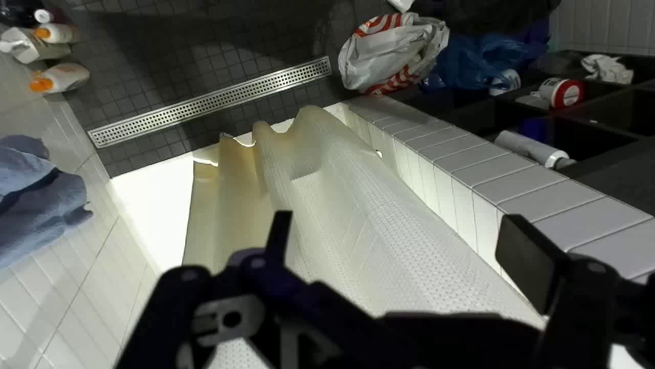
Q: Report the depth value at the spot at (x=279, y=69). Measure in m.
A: 1.375
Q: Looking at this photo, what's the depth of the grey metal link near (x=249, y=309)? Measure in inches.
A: 4.4
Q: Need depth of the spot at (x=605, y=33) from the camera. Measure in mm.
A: 1329
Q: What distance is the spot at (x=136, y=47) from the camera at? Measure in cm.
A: 124.7
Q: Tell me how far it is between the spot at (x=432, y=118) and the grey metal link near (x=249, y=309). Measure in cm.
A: 105.1
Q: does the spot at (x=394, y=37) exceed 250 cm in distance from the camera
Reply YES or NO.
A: NO.
